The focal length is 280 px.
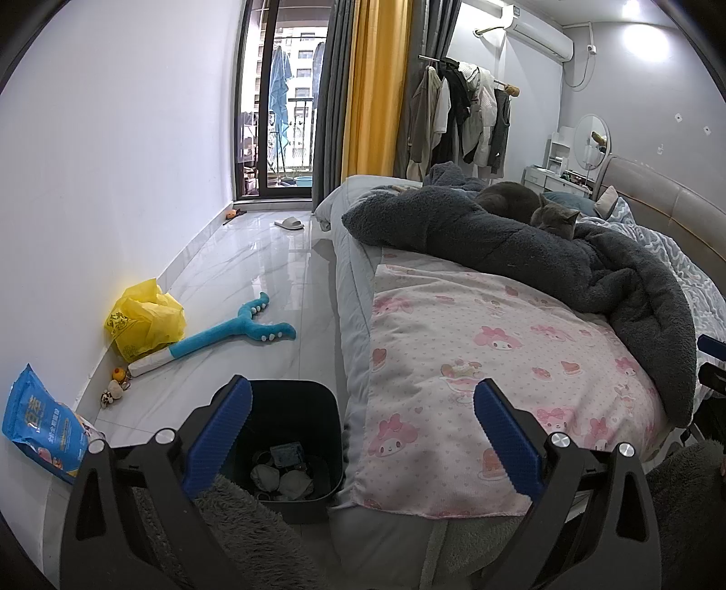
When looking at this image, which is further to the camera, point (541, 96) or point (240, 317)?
point (541, 96)

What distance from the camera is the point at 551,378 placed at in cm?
27.8

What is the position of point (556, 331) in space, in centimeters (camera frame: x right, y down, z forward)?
(31.6, 4.9, 37.2)

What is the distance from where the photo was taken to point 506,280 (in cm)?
48.7

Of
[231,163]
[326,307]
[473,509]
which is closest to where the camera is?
[473,509]

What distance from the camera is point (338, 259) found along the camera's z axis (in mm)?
869

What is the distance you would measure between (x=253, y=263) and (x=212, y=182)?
81.5 centimetres

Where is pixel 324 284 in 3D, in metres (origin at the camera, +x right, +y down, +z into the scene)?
(-0.172, -0.077, 1.265)

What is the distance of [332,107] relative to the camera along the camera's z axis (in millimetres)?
1612

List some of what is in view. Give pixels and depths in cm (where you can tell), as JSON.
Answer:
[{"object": "dark trash bin", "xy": [313, 409], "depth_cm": 48.9}, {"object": "small packet", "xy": [286, 455], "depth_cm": 55.0}, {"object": "blue snack bag", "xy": [41, 425]}, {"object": "clothes rack", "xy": [458, 118], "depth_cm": 161.3}, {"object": "blue toy", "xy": [236, 329], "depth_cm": 91.6}, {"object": "yellow plastic bag", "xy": [145, 318], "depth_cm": 72.1}]

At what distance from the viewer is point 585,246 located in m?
0.47

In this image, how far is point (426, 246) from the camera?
551 mm

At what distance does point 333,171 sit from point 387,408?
1929mm

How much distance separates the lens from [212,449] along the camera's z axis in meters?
0.07

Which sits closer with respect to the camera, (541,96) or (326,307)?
(326,307)

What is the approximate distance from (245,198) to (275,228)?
700 millimetres

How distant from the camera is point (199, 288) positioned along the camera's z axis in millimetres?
1155

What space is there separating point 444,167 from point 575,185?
1.64m
